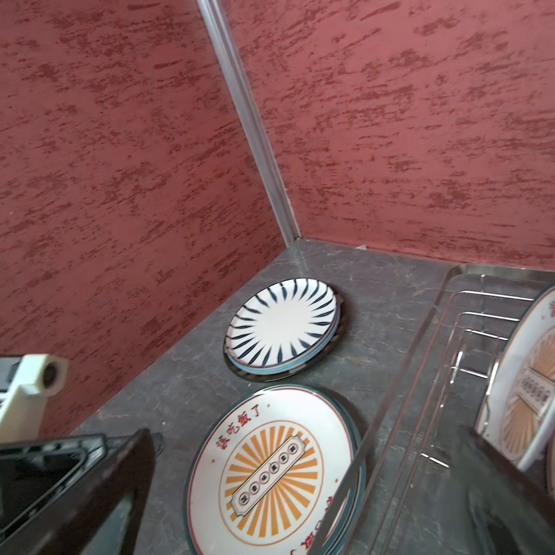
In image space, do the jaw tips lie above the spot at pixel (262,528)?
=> yes
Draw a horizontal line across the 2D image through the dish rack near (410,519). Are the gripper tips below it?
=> no
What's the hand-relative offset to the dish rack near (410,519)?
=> 10.8 centimetres to the right, 24.3 centimetres down, 10.2 centimetres forward
